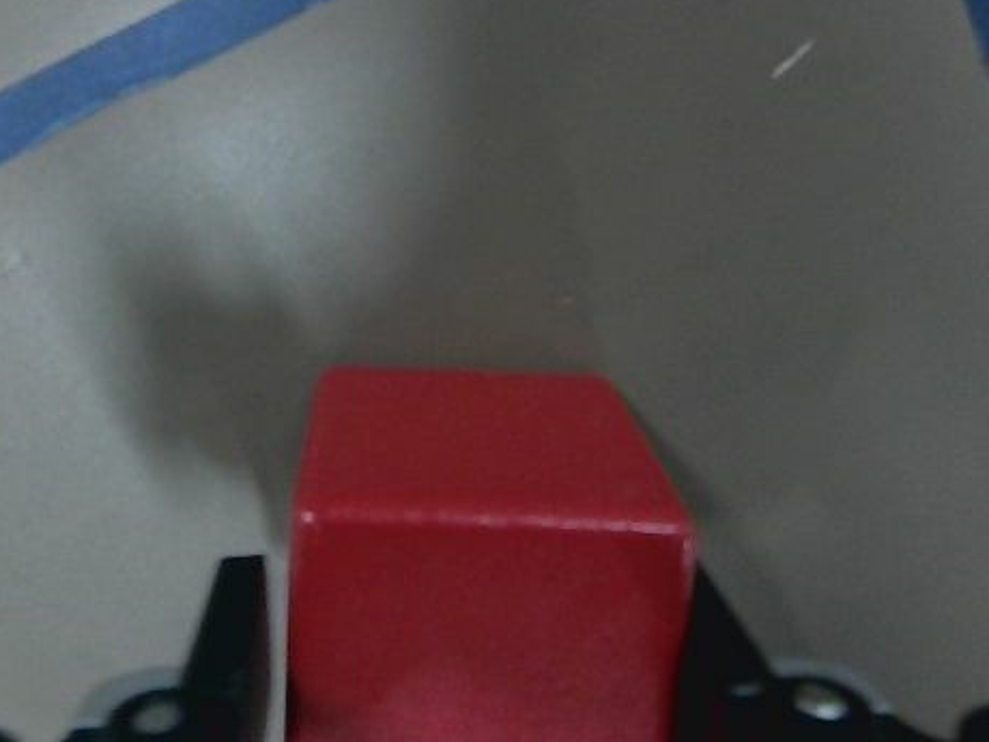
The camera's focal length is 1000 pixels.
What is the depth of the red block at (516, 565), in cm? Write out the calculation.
Actual size: about 5.0 cm
Endpoints: (293, 562), (693, 569)
Apparent size = sqrt((693 - 293)^2 + (569 - 562)^2) = 400 px
Distance from the camera = focal length * actual size / apparent size = 1000 * 5.0 / 400 = 12.5 cm
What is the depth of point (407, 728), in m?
0.13
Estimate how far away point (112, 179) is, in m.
0.16
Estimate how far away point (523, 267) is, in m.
0.16
